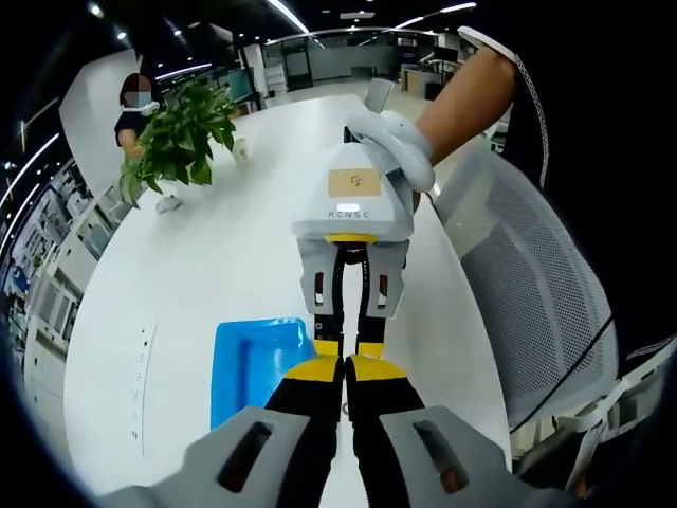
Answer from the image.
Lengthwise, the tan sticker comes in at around 2.5 cm.
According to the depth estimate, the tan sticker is 10.4 cm from the camera.
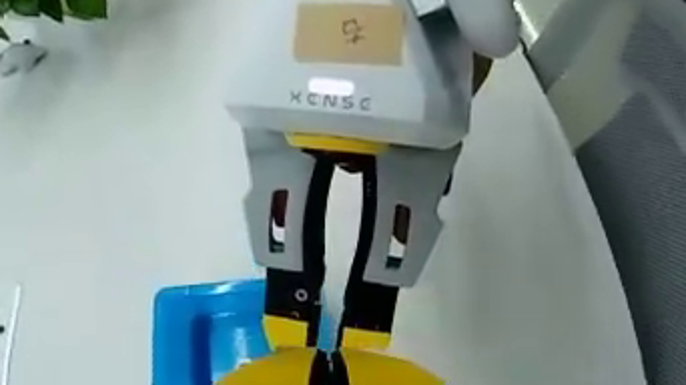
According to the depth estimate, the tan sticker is 9.6 cm from the camera.
